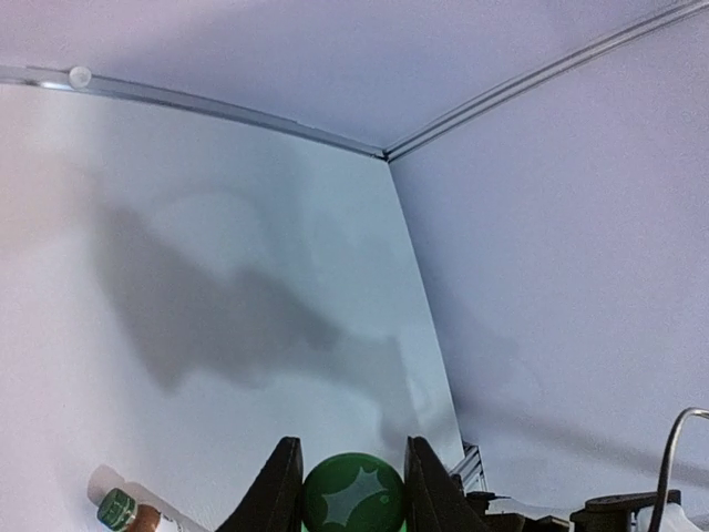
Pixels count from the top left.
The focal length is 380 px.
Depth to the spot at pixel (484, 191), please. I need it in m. around 0.767 m
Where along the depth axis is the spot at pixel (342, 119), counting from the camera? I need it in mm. around 707 mm
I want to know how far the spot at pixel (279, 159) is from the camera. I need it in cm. around 59.6 cm
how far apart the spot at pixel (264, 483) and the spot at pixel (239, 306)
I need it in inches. around 16.3 in
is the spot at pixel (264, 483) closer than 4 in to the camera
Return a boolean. true
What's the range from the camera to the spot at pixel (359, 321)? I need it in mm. around 620 mm
